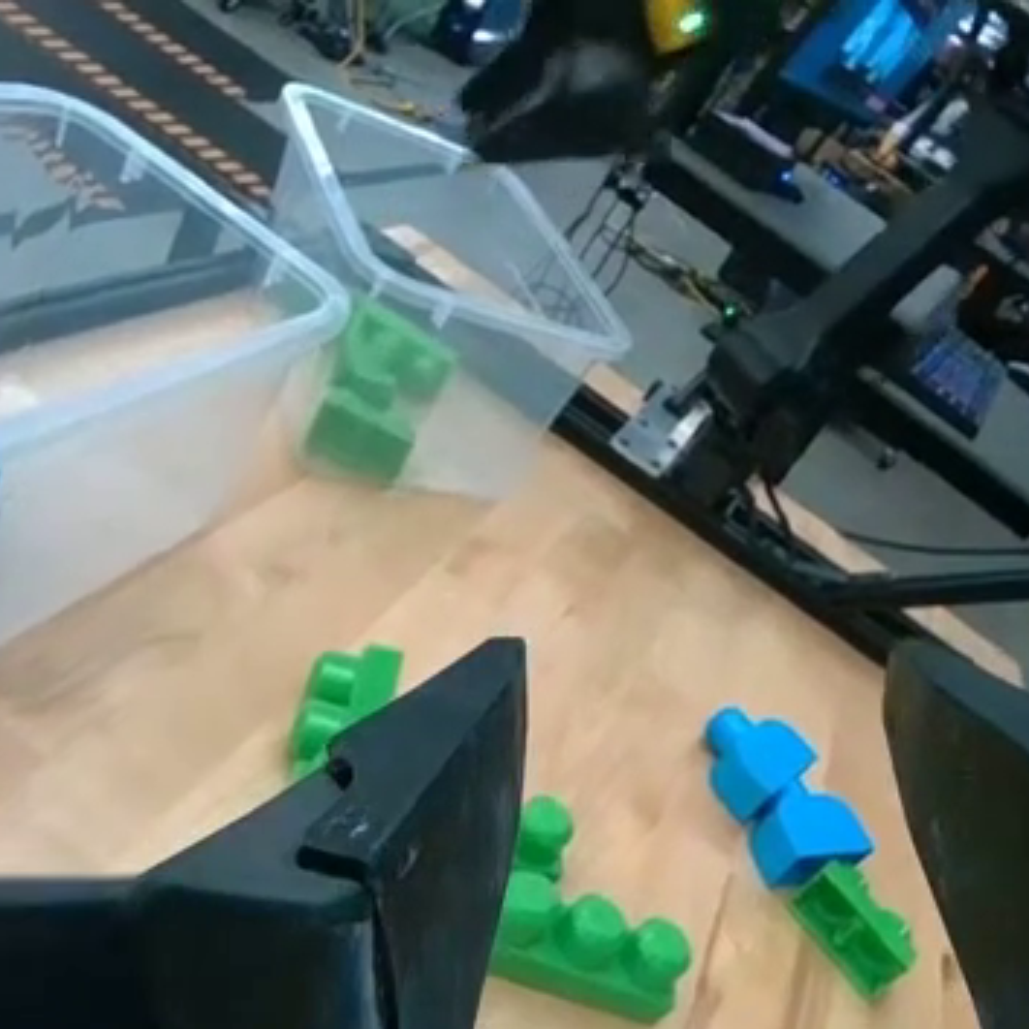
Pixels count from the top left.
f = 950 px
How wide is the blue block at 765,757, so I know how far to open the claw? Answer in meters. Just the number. 0.060
